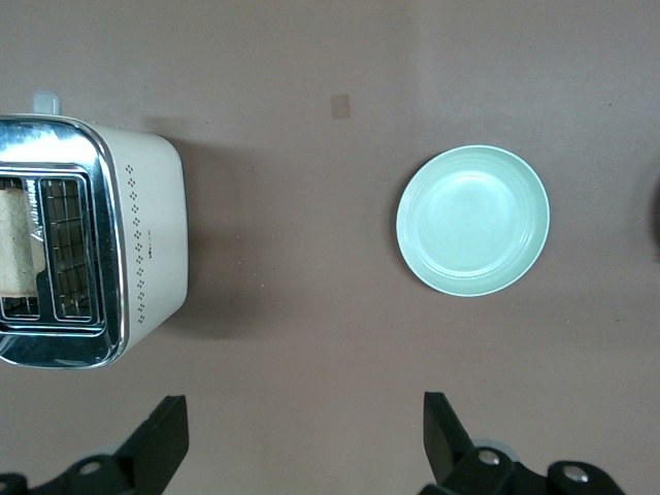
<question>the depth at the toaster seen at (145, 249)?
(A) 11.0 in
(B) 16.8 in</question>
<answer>(B)</answer>
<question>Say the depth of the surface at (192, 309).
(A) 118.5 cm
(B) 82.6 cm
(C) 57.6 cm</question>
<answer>(C)</answer>
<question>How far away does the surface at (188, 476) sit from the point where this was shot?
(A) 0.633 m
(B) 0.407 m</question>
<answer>(A)</answer>
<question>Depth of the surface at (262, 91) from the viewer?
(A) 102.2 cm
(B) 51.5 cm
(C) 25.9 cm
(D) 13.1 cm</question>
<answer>(B)</answer>
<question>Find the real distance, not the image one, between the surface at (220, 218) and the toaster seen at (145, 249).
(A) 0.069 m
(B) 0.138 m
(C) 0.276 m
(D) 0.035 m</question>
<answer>(B)</answer>
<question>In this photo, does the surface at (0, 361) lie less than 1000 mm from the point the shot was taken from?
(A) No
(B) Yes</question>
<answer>(B)</answer>
